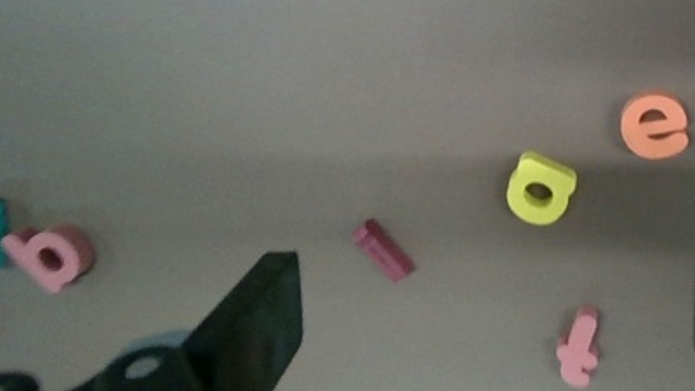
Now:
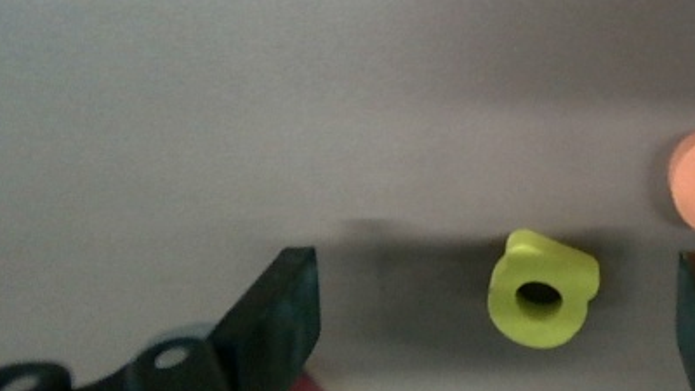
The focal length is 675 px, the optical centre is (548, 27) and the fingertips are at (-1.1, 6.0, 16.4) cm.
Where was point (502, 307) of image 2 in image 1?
[515, 199]
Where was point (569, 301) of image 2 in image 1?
[557, 195]
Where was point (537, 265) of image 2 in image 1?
[538, 173]
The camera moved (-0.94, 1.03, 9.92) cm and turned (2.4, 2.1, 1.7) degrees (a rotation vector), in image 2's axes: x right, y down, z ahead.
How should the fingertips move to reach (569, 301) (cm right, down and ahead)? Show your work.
Match in image 1: (557, 195)
Lens distortion: small
With the camera's turn undone = (557, 195) rotated by (-2.4, -2.1, -1.7) degrees = (538, 225)
Disparity in y = 225 - 301 = -76 px
Pixels from centre = 225 - 27 = 198 px
Depth = (focal length * move down - pixels from centre * move ahead) / disparity = (675 * 1.03 - 198 * 9.92) / (-76) = (695.25 - 1964.16) / (-76) = -1268.91 / (-76) = 16.7 cm
Right of the camera = (x - centre x) * depth / focal length = (569 - 548) * 16.7 / 675 = 0.5 cm
Down from the camera = (y - centre y) * depth / focal length = (301 - 27) * 16.7 / 675 = 6.8 cm
Offset = (right, down, depth) - fingertips = (0.5, 6.8, 16.7) - (-1.1, 6.0, 16.4) = (1.6, 0.8, 0.3) cm
Between the fingers? yes
